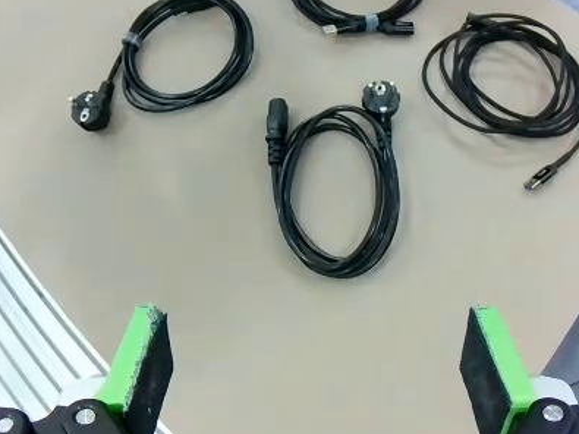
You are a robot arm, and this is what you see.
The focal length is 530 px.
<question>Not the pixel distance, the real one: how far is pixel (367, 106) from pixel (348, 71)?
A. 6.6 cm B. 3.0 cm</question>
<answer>A.</answer>
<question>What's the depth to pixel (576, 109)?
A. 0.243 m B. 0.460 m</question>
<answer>B.</answer>
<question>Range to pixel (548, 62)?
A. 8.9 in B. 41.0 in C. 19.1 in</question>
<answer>C.</answer>
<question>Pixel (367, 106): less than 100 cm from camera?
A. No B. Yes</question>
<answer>B.</answer>
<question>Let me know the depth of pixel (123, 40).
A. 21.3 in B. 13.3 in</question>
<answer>A.</answer>
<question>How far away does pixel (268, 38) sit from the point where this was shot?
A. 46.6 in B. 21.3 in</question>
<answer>B.</answer>
